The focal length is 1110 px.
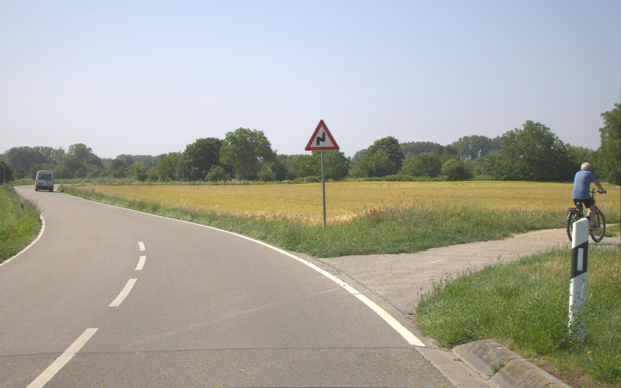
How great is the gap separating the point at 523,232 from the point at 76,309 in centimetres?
1427

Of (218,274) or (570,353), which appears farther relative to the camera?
(218,274)

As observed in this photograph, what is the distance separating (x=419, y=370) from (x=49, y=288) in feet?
30.2

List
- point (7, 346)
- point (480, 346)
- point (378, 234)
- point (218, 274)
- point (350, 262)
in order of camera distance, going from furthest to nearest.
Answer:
1. point (378, 234)
2. point (350, 262)
3. point (218, 274)
4. point (7, 346)
5. point (480, 346)

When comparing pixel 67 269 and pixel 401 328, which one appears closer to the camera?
pixel 401 328

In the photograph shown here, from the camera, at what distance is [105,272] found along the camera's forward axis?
19.4 meters

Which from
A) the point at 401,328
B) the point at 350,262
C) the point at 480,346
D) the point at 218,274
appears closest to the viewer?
the point at 480,346

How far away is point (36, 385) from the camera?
27.2 feet

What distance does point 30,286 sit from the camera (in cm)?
1703

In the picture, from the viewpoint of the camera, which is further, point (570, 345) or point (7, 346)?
point (7, 346)

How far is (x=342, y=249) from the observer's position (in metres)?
21.5

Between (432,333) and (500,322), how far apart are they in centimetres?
74

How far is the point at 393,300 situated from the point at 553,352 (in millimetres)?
5421

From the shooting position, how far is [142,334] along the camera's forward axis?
11.0m

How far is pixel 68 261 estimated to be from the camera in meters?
22.8

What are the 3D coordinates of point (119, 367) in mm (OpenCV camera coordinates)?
(-1548, 1441, 9074)

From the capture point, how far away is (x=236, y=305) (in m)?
13.3

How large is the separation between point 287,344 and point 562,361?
9.10 feet

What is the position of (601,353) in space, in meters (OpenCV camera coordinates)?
(2.25, 1.25, 8.50)

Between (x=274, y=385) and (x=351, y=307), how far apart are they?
488 centimetres

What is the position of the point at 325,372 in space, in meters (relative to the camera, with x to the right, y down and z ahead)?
(0.13, 1.43, 8.74)

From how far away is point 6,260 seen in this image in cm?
2356

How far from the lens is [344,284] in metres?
15.8
